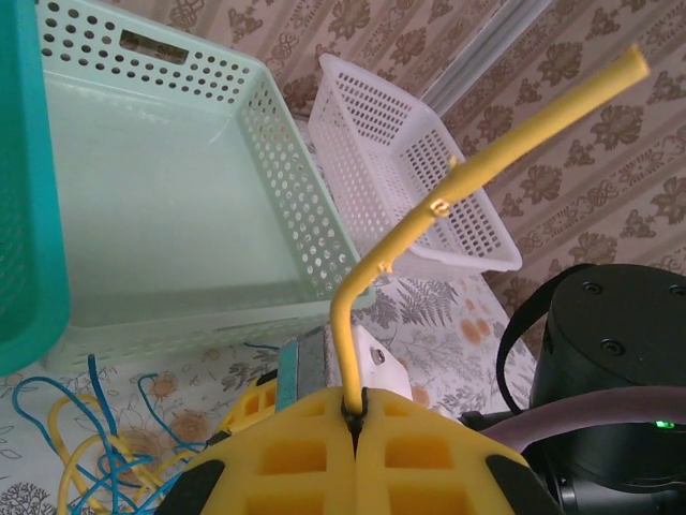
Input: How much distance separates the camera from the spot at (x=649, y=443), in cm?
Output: 13.2 centimetres.
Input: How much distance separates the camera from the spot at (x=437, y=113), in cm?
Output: 82.3 centimetres.
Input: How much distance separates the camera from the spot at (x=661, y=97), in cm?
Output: 58.4 centimetres.
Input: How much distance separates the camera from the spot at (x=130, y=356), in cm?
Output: 29.3 centimetres.
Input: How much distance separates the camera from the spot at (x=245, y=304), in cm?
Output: 39.5 centimetres.
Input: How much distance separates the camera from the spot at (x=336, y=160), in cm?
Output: 55.6 centimetres.
